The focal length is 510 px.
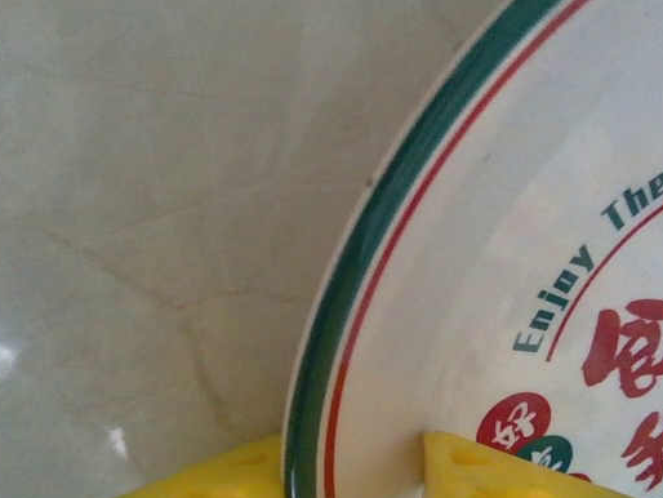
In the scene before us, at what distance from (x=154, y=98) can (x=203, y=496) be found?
5.4 centimetres

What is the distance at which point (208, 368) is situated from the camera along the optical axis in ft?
0.266

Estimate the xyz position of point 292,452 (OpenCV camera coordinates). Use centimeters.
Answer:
(-0.5, 2.8, 6.9)

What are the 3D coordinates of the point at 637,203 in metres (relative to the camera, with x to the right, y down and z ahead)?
(0.050, -0.008, 0.080)

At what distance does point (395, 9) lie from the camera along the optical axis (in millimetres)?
69

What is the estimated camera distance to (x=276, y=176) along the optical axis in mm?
73

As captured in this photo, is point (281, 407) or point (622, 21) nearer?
point (622, 21)

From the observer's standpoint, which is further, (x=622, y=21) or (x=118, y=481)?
(x=118, y=481)

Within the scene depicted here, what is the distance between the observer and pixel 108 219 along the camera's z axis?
70 mm

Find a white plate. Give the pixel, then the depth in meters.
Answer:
(569, 214), 0.077 meters

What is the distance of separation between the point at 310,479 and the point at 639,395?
0.240 feet

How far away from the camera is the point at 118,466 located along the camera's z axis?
83 mm

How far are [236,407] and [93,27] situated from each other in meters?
0.059

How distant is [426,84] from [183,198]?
0.125 feet

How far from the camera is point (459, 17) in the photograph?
72mm

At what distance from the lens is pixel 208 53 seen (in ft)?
0.215

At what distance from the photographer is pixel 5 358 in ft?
0.239

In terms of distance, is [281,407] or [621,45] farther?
[281,407]
